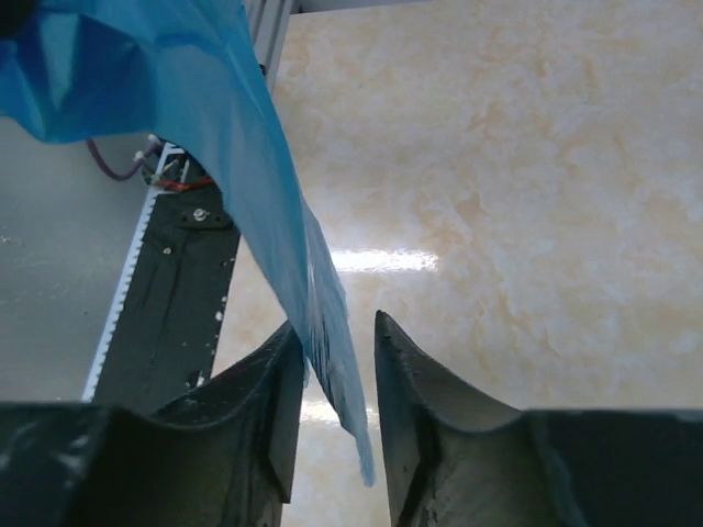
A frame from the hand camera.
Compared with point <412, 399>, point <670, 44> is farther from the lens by 0.396 m.
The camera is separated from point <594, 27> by 0.505 m.
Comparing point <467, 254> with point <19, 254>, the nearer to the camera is point <467, 254>.
